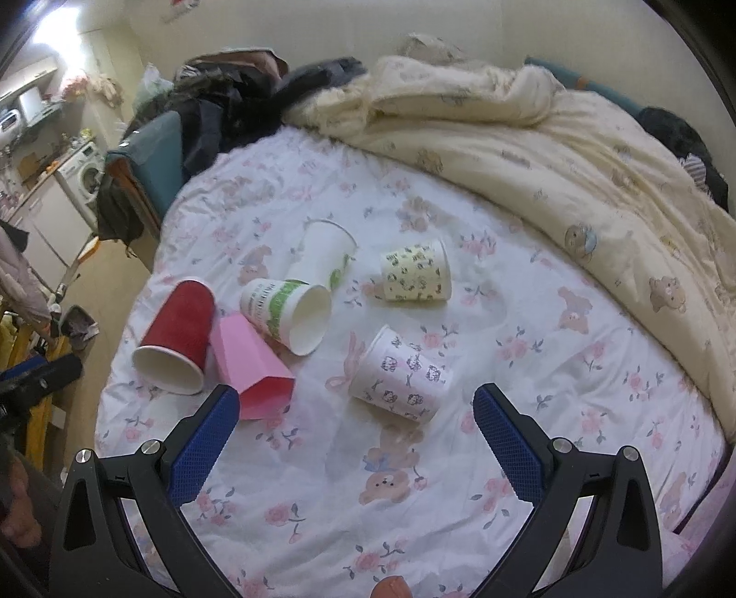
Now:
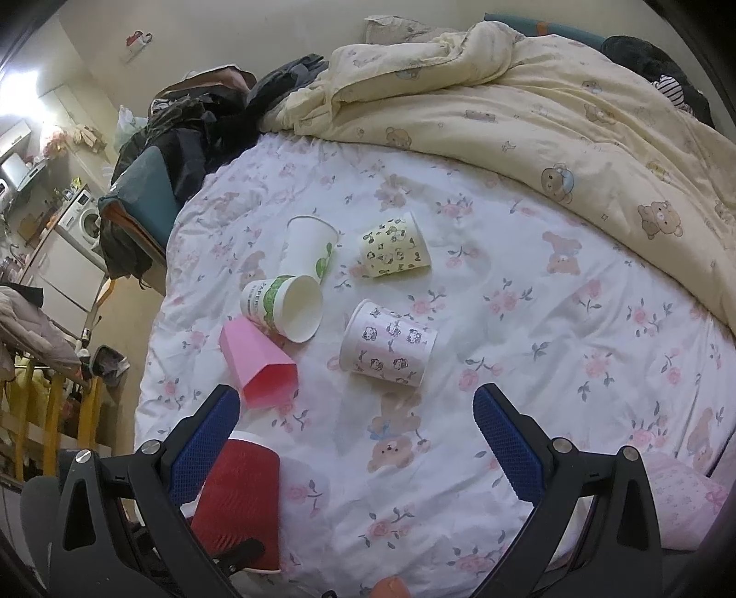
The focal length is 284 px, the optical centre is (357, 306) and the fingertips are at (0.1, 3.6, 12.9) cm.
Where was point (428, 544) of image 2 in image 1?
[415, 580]
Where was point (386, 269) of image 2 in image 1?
[403, 295]
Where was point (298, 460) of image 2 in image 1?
[281, 481]
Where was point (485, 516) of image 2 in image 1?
[474, 556]
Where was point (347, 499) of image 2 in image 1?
[335, 528]
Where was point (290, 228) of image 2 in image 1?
[309, 230]
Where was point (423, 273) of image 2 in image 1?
[438, 305]
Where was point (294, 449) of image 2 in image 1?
[279, 468]
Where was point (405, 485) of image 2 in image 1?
[398, 520]
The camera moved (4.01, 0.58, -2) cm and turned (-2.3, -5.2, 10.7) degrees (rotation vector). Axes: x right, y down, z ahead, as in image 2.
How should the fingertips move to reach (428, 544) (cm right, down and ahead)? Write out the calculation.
Same point in image 1: (415, 580)
Lens distortion: too large to triangulate
Depth ≈ 16.0 cm
Right of the camera ≈ 5.7 cm
Down from the camera ≈ 18.9 cm
From the fingertips = (right, down, depth) - fingertips = (5.7, 18.9, 16.0) - (0.1, 3.6, 12.9) = (5.6, 15.3, 3.1) cm
Between the fingers? no
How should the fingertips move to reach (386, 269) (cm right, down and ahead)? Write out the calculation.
Same point in image 1: (403, 295)
Lens distortion: small
With the camera's turn undone = (403, 295) rotated by (2.3, 5.2, -10.7) degrees = (426, 272)
Shift in x = 426 - 386 = 40 px
Pixels from centre = 426 - 357 = 69 px
Depth = (focal length · move right - pixels from centre · move ahead) / shift = (284 · 4.01 - 69 · (-2)) / 40 = (1138.84 - (-138)) / 40 = 1276.84 / 40 = 31.9 cm
Right of the camera = (x - centre x) · depth / focal length = (386 - 357) · 31.9 / 284 = 3.3 cm
Down from the camera = (y - centre y) · depth / focal length = (269 - 306) · 31.9 / 284 = -4.2 cm
From the fingertips = (right, down, depth) - fingertips = (3.3, -4.2, 31.9) - (0.1, 3.6, 12.9) = (3.2, -7.8, 19.0) cm
Between the fingers? no
